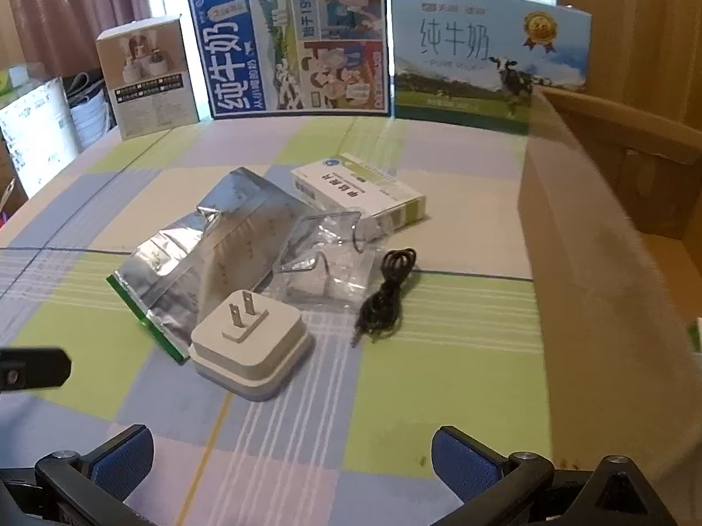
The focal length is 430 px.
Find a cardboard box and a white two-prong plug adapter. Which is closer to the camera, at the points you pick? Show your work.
Cardboard box: pixel (143, 56), depth ≈ 52.1 cm
White two-prong plug adapter: pixel (247, 345), depth ≈ 25.1 cm
Compare the depths: 25.1 < 52.1
Closer to the camera: white two-prong plug adapter
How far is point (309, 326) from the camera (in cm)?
29.6
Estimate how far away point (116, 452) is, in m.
0.097
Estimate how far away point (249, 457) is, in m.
0.228
